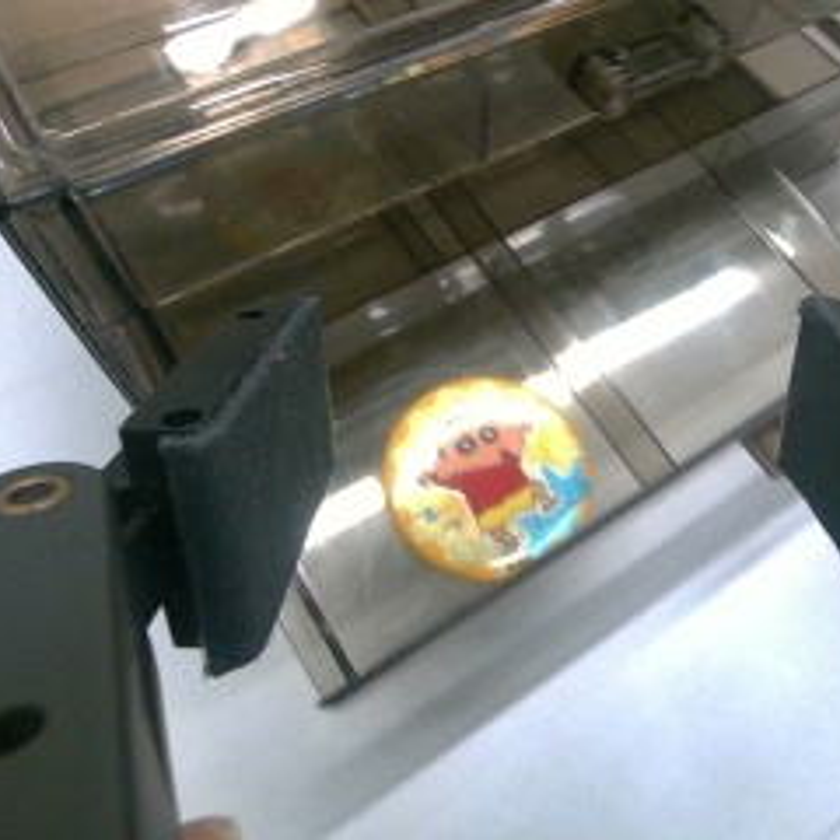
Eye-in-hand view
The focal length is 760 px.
<question>2.4 inches: is the round cartoon sticker wider than that? Write 1 for yes and 0 for no.</question>
<answer>0</answer>
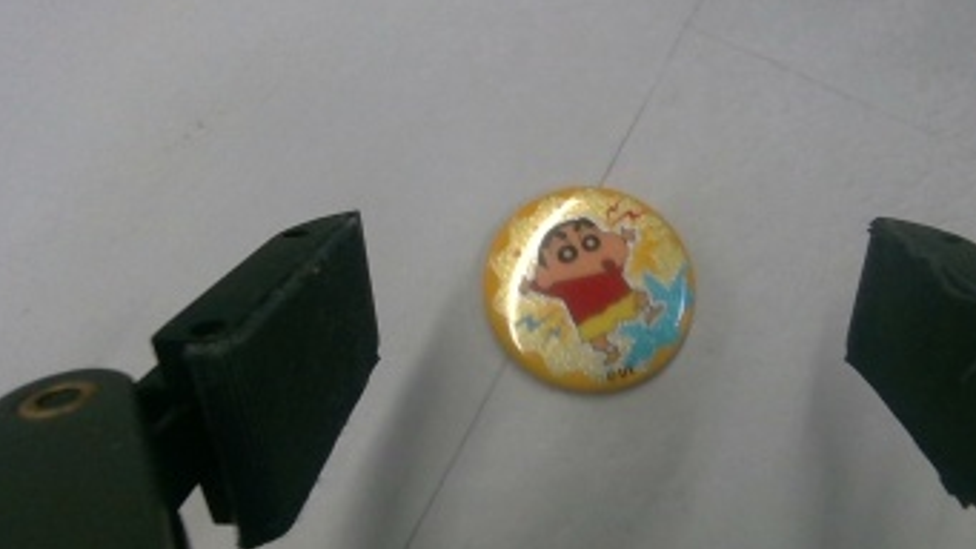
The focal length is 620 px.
<question>0.8 inches: is the round yellow badge wider than that? Write 1 for yes and 0 for no.</question>
<answer>1</answer>
